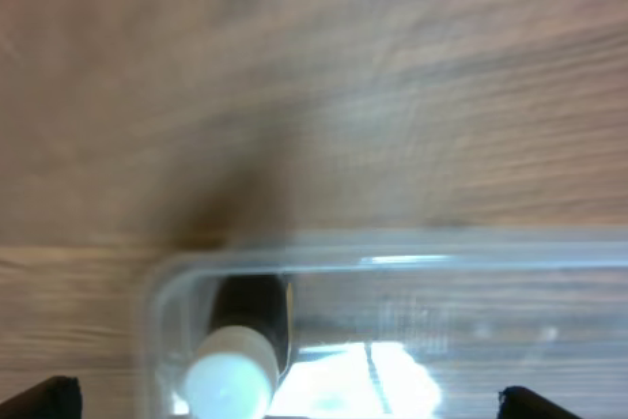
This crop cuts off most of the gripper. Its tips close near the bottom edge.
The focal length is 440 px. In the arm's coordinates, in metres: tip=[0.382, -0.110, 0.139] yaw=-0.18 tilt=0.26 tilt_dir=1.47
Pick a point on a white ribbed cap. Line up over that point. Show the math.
White ribbed cap: pixel (229, 385)
Where the gripper would land: (291, 253)
Error right in the image ≈ -0.017 m
Error up in the image ≈ -0.017 m
Image right, in the arm's axes = (cos(yaw), sin(yaw)) = (cos(-0.18), sin(-0.18)) = (0.984, -0.179)
Image up, in the arm's axes = (-sin(yaw), cos(yaw)) = (0.179, 0.984)
Move = error right × image right + error up × image up = -0.017 × (0.984, -0.179) + (-0.017) × (0.179, 0.984) = (-0.020, -0.014) m
Goal = tip + move = (0.382, -0.110) + (-0.020, -0.014) = (0.362, -0.124) m
Distance to move = √((-0.020)² + (-0.014)²) = 0.024 m
Already lined up (within 0.02 m)? 0.024 ≥ 0.02, so no
